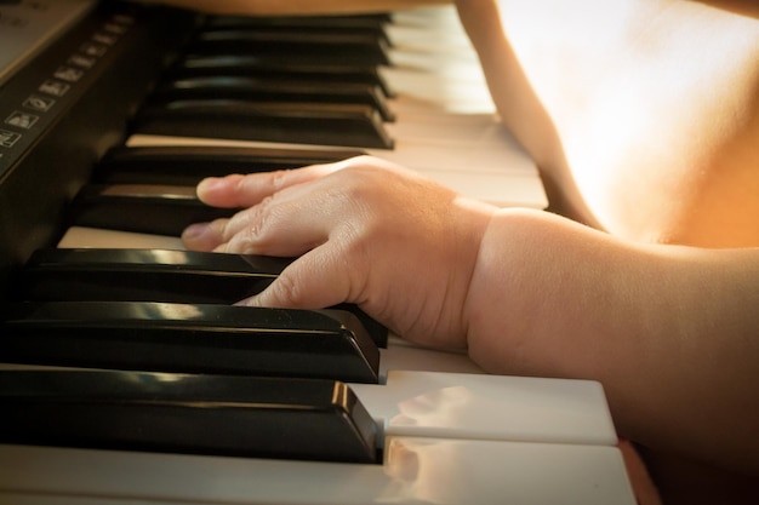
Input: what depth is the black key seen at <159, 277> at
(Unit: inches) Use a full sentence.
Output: The range from the camera to the black key seen at <159, 277> is 11 in.
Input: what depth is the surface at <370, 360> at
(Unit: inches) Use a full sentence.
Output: The range from the camera to the surface at <370, 360> is 11 in.
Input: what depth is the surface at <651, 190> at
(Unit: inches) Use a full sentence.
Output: The range from the camera to the surface at <651, 190> is 12 in.
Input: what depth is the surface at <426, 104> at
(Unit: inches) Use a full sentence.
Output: The range from the camera to the surface at <426, 104> is 15 in.
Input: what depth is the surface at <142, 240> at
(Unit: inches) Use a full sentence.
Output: The range from the camera to the surface at <142, 240> is 12 in.
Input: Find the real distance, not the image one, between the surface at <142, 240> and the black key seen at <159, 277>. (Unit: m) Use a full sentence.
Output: The distance of the surface at <142, 240> from the black key seen at <159, 277> is about 0.03 m.
